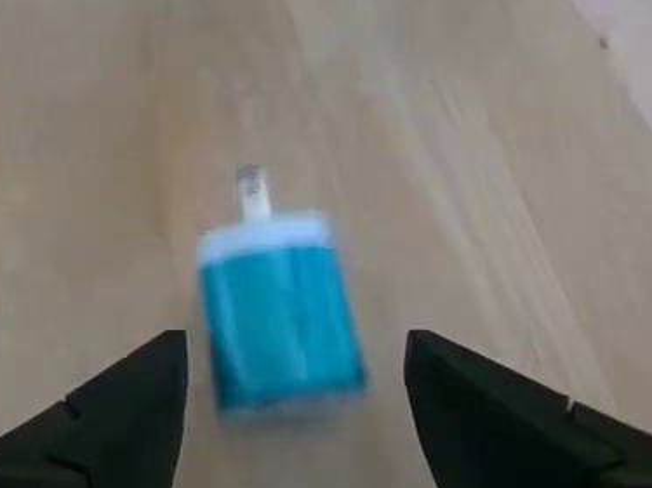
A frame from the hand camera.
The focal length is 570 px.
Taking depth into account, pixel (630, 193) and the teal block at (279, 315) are 11.5 cm apart.
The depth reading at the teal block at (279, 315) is 10.2 cm.
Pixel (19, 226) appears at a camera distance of 13.1 cm.
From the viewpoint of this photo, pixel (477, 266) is 14.9 cm away.
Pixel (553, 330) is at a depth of 14.5 cm.
